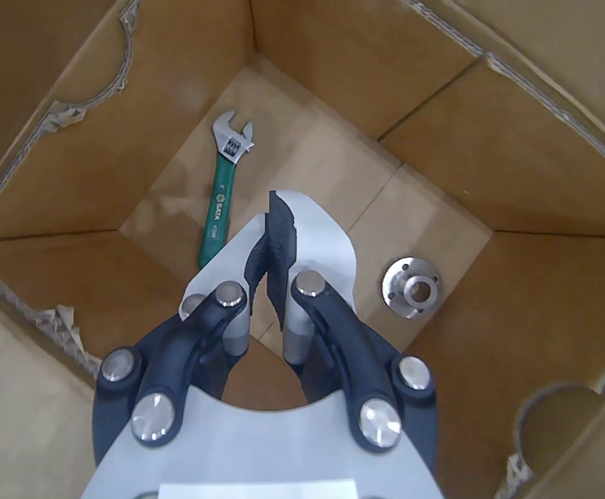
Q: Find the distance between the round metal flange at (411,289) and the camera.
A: 28.6 cm
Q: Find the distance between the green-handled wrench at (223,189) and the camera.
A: 26.9 cm
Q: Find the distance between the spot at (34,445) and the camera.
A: 11.6 cm
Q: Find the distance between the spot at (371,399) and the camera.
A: 6.6 cm
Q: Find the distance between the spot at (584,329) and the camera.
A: 17.5 cm
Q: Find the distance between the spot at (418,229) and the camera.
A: 29.3 cm
